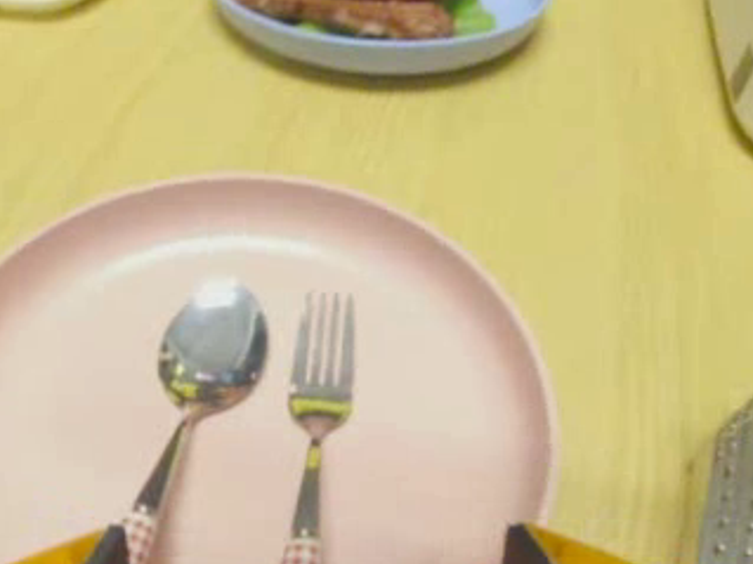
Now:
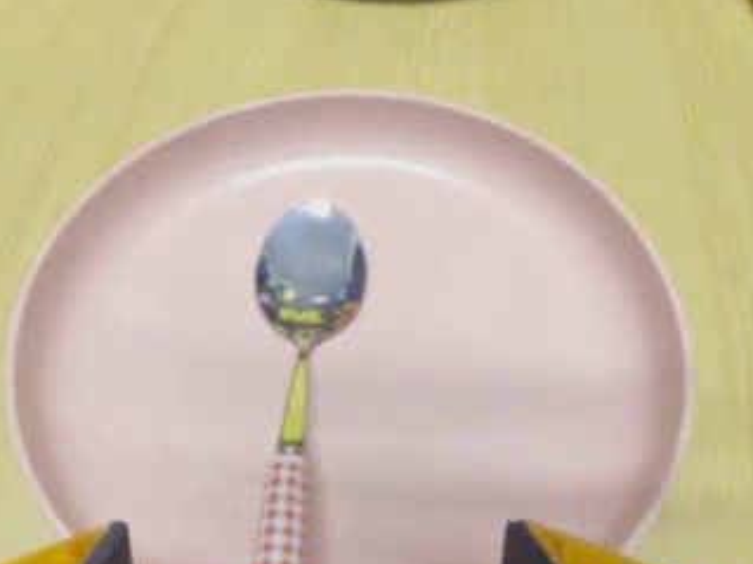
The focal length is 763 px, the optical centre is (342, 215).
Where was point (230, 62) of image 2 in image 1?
[187, 134]
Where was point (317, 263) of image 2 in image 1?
[217, 343]
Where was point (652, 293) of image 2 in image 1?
[535, 405]
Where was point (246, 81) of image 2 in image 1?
[198, 154]
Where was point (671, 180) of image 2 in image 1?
[596, 289]
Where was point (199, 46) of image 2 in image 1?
[162, 114]
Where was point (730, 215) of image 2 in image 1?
[651, 330]
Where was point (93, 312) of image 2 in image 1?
[4, 360]
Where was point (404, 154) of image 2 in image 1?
[323, 243]
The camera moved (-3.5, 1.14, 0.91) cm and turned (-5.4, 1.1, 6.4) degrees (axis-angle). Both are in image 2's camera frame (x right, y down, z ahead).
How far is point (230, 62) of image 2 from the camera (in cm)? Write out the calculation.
Same point in image 1: (187, 134)
Lens distortion: too large to triangulate
Depth ≈ 33.5 cm
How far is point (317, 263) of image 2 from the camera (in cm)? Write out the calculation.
Same point in image 1: (217, 343)
Lens distortion: too large to triangulate
Depth ≈ 24.2 cm
